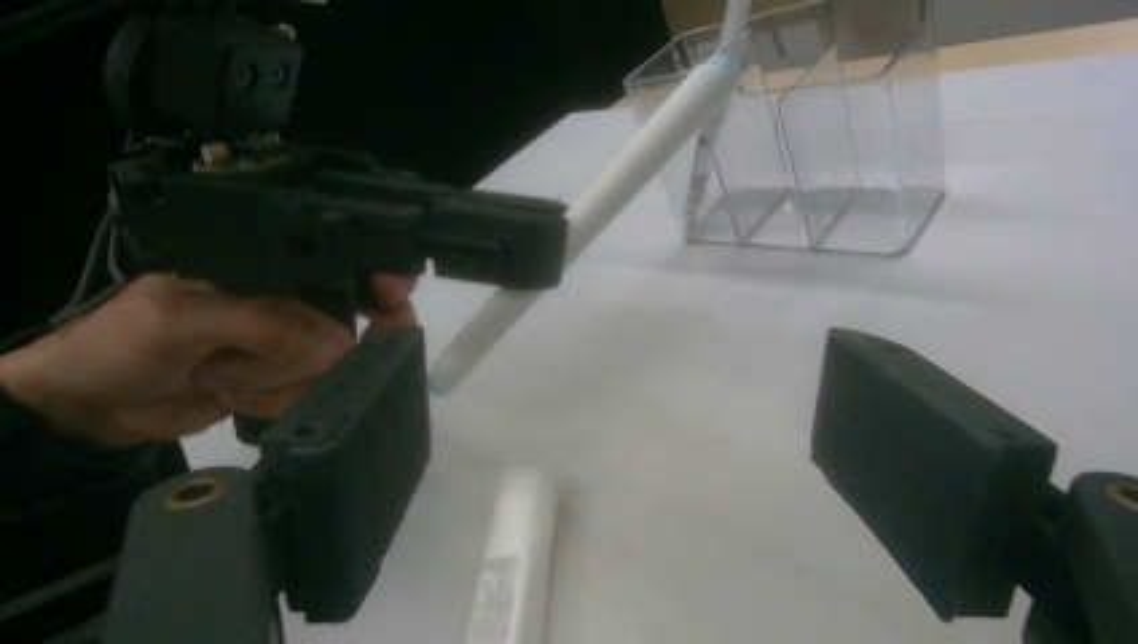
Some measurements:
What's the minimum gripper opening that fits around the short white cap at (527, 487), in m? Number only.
0.022
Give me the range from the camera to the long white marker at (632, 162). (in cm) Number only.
17.5
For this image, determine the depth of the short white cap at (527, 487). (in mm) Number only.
218
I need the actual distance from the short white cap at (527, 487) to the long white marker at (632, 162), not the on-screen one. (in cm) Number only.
12.3
